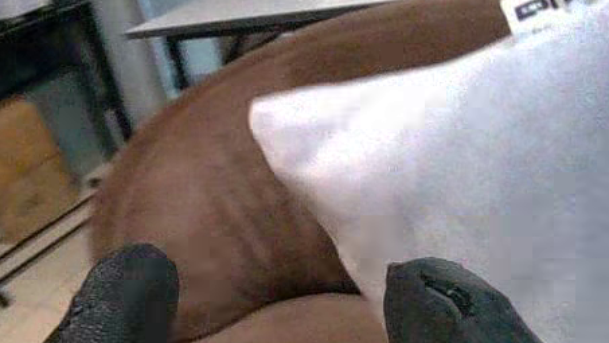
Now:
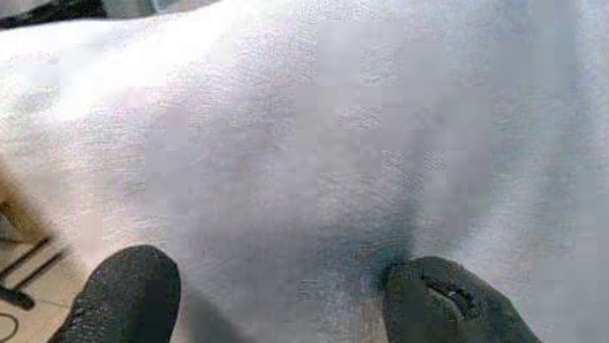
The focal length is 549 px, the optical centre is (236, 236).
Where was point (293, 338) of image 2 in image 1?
hidden
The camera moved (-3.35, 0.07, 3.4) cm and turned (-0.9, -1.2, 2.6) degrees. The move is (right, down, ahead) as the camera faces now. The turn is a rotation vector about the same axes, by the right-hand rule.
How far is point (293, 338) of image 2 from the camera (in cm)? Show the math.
In image 1: hidden, so can't triangulate
Depth ≈ 11.3 cm
